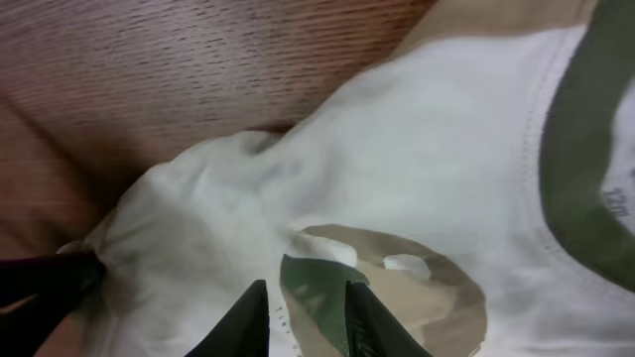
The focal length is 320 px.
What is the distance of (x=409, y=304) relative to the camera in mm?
134

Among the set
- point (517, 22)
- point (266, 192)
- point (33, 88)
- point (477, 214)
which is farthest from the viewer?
point (33, 88)

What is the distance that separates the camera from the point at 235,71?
4.83 inches

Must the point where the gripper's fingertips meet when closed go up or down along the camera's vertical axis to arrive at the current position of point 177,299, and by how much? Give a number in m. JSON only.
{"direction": "down", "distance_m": 0.031}

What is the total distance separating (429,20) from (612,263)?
0.326 ft

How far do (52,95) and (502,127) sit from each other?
20.1 centimetres

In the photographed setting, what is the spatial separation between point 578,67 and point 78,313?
30.5 cm

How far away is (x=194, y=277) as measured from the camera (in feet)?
0.54

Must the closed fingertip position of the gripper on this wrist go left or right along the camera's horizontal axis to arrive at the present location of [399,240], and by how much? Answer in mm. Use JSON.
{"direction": "right", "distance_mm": 33}

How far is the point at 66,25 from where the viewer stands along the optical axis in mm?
140

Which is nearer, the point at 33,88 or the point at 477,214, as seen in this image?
the point at 477,214

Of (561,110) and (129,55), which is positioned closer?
(561,110)

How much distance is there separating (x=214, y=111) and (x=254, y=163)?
0.090 feet

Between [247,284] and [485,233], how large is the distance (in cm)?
10.8

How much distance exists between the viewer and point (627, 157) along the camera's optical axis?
94 mm

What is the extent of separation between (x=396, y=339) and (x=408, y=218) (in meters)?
0.07

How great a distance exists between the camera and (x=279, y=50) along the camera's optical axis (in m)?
0.11

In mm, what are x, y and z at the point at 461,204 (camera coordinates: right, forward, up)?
(52, 114, -10)

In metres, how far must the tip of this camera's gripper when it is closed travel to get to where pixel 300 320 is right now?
0.06

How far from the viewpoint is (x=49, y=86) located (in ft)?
0.52

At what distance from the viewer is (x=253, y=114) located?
12.7 centimetres

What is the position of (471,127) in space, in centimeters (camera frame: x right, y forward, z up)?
(5.1, 10.3, 1.6)

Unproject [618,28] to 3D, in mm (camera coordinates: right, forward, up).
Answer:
(79, 83, 39)

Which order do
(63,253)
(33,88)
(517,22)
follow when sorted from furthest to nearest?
(63,253)
(33,88)
(517,22)

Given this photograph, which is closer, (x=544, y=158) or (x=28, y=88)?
(x=544, y=158)

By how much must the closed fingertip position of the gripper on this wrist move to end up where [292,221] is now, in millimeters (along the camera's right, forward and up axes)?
(-9, 41, 16)

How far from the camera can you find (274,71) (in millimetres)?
118
